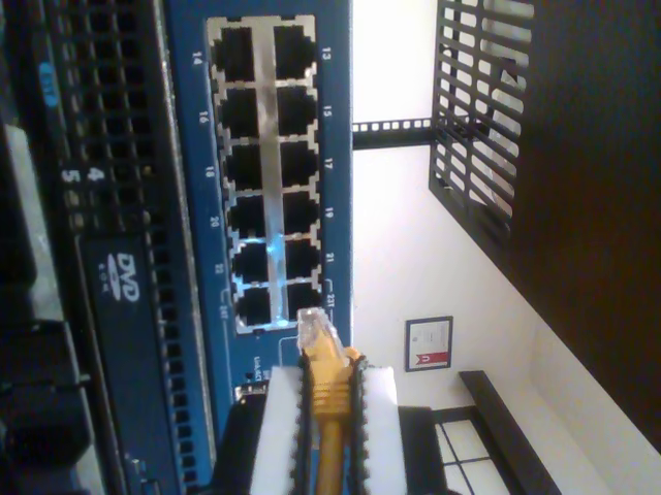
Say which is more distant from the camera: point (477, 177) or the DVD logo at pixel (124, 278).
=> That would be point (477, 177).
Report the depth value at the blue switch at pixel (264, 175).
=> About 16.5 cm.
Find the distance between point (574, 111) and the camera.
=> Somewhere near 34.0 cm.
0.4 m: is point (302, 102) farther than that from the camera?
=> no
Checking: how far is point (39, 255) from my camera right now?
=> Around 15.0 cm.
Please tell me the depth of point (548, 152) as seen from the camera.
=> 37.2 cm or so.
